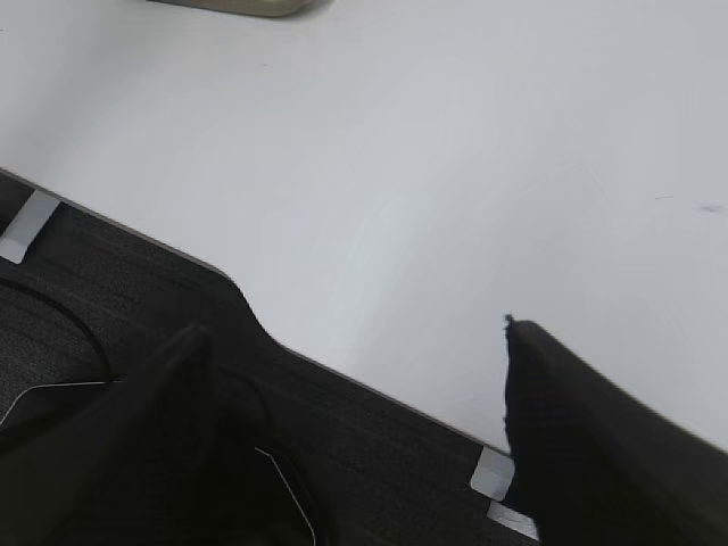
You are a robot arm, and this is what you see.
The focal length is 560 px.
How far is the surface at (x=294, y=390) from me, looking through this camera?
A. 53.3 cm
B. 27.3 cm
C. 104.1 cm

C

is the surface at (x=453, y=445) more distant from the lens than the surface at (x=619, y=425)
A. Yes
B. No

A

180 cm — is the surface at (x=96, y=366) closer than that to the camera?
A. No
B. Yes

B

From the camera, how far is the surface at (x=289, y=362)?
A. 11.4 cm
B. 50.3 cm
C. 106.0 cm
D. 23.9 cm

C

